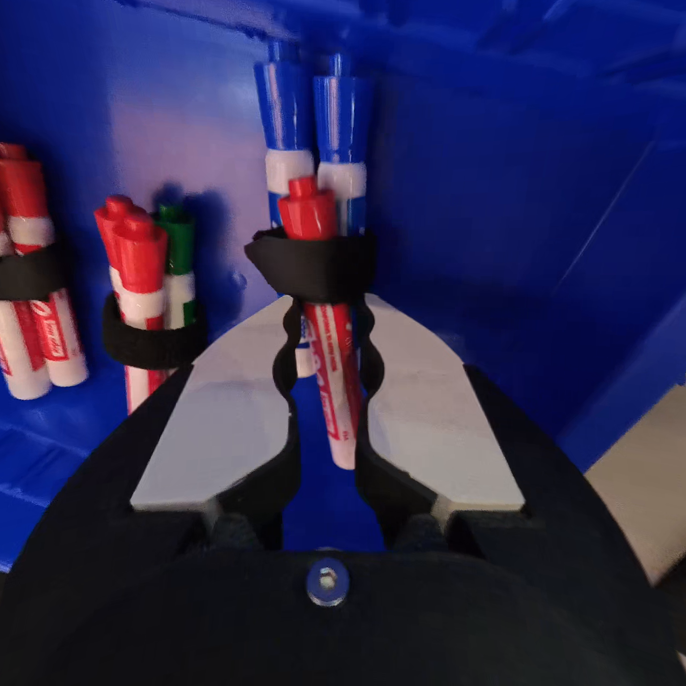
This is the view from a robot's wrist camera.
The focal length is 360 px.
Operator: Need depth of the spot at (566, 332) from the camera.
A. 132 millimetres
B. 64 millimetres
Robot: A
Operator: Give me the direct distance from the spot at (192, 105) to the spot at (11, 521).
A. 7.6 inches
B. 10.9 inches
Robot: A
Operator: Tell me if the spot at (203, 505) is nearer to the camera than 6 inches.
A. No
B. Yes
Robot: B
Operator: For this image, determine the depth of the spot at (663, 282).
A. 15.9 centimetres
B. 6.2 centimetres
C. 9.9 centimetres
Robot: C
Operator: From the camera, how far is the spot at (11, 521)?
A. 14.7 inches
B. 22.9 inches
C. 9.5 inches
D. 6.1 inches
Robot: D
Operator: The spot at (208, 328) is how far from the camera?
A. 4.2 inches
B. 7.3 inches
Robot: B
